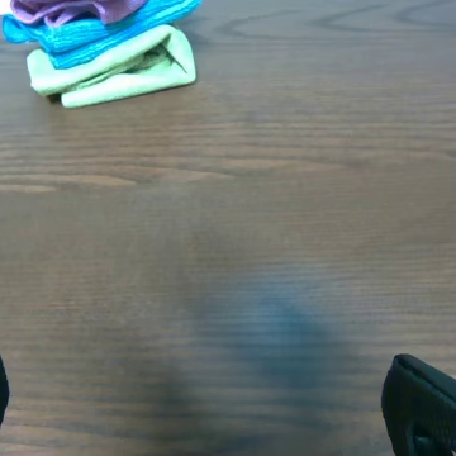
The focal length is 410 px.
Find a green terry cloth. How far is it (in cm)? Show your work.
Pixel: (143, 67)
Edges: (30, 83), (191, 52)
Span in the image = √((191 − 30)² + (83 − 52)²) = 164 px
True span ≈ 15.0 cm
Distance from the camera = focal length × true span / span in the image = 410 × 15.0 / 164 = 37.5 cm
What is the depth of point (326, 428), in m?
0.197
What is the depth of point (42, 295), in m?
0.257
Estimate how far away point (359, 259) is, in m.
0.259
